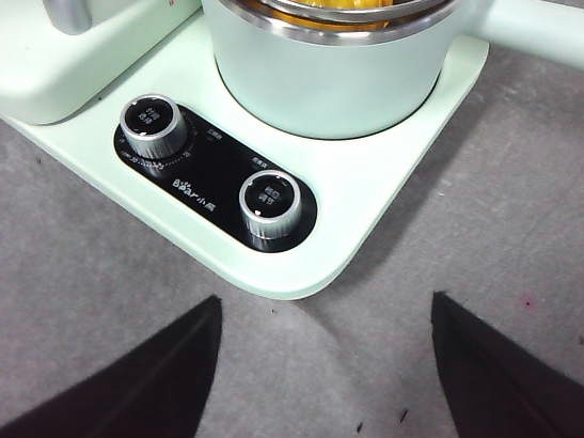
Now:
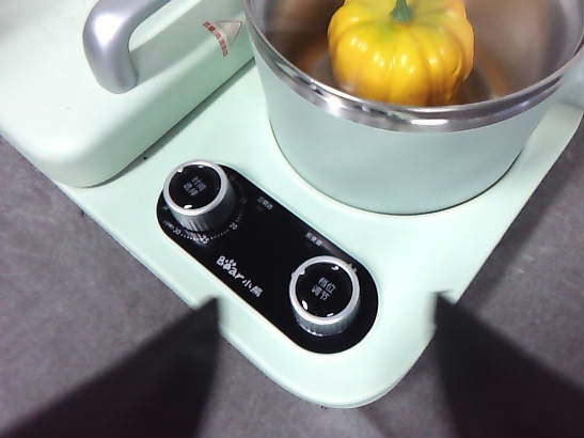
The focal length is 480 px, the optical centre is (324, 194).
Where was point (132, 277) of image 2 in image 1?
[91, 214]
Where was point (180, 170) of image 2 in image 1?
[135, 103]
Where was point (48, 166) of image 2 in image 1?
[6, 103]
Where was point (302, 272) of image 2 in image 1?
[250, 183]
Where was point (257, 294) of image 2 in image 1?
[211, 209]
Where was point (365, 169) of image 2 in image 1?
[301, 92]
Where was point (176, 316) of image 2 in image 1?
[136, 247]
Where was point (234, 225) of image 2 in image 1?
[187, 154]
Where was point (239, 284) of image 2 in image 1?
[194, 202]
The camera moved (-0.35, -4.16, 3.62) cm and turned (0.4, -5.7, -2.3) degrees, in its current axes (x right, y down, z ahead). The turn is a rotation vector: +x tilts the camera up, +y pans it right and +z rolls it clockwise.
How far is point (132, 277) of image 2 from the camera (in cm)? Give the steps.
Same point in image 1: (91, 214)
Lens distortion: small
With the camera's turn undone = (91, 214) rotated by (-0.4, 5.7, 2.3) degrees = (147, 208)
Disparity in y = 208 - 277 = -69 px
Pixels from centre = 208 - 194 = 14 px
Depth = (focal length * move down - pixels from centre * move ahead) / disparity = (480 * (-4.16) - 14 * 3.62) / (-69) = (-1996.8 - 50.68) / (-69) = -2047.48 / (-69) = 29.7 cm
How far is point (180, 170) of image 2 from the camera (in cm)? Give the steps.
Same point in image 1: (135, 103)
Lens distortion: small
With the camera's turn undone = (135, 103) rotated by (-0.4, 5.7, 2.3) degrees = (192, 103)
Disparity in y = 103 - 170 = -67 px
Pixels from centre = 103 - 194 = -91 px
Depth = (focal length * move down - pixels from centre * move ahead) / disparity = (480 * (-4.16) - (-91) * 3.62) / (-67) = (-1996.8 - (-329.42)) / (-67) = -1667.38 / (-67) = 24.9 cm
